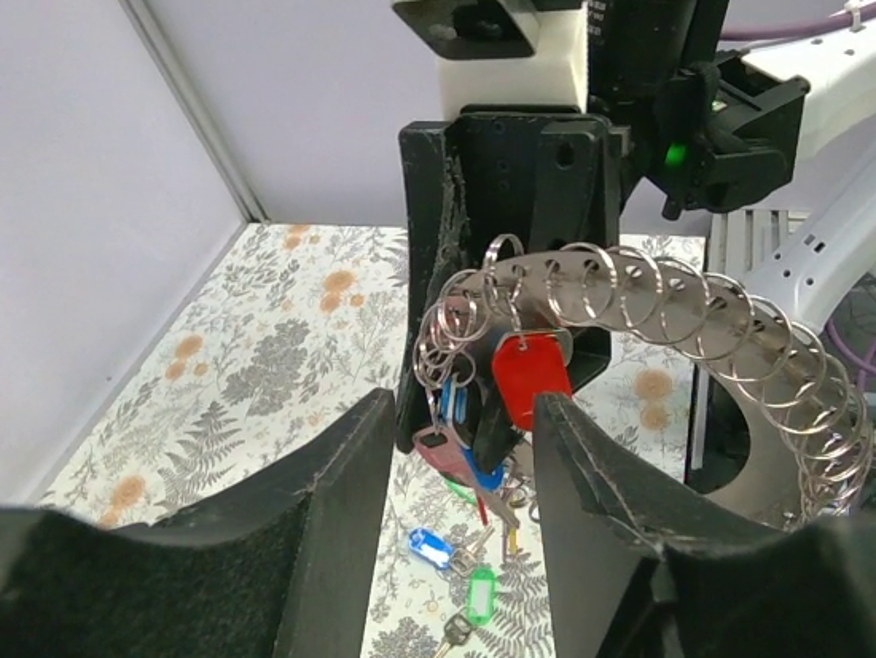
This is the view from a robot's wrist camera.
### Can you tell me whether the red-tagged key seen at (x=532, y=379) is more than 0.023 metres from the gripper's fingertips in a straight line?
yes

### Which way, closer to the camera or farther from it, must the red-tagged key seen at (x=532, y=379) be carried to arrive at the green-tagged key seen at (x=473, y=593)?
farther

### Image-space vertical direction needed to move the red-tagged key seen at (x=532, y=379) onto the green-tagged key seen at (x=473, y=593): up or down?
down

